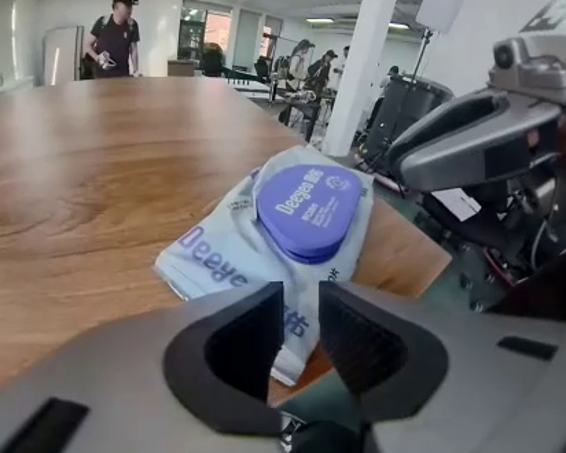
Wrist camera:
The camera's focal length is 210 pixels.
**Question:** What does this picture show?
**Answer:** A gripper is held over a wooden table with a pale plastic packet and a rounded purple item on it, in a room with several people in the background.

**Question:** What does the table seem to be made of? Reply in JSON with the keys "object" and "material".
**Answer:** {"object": "table", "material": "wood"}

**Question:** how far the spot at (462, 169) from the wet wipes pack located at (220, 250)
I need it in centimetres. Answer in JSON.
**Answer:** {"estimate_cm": 15.3}

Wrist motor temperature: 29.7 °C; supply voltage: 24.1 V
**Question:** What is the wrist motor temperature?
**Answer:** The wrist motor temperature is 29.7 °C.

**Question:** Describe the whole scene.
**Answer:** The camera looks past the dark-tipped jaws of a gripper at a brown tabletop, where a rounded purple item rests on a pale packet with purple lettering. Another piece of robotic equipment is on the right. Behind the table is a bright room with white walls, a white pillar, windows and several people standing around.

